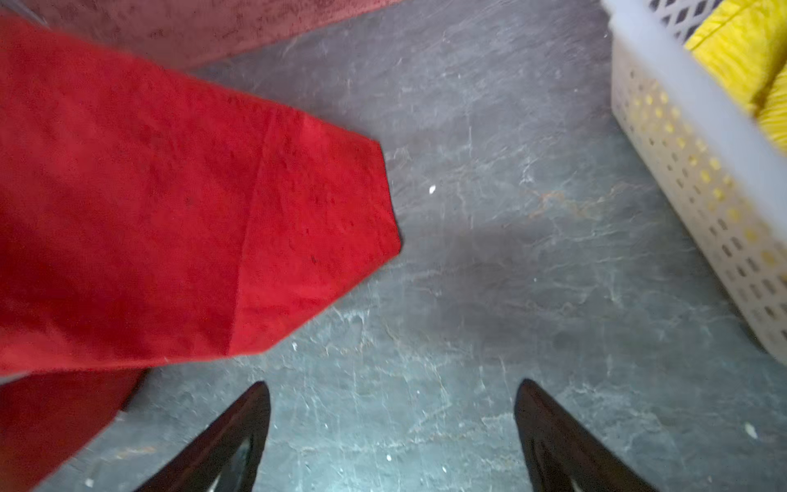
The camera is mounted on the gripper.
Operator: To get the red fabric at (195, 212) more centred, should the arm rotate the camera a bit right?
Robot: No.
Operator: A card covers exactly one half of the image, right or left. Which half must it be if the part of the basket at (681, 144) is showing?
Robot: Left.
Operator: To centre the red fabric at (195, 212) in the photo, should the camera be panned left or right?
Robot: Left.
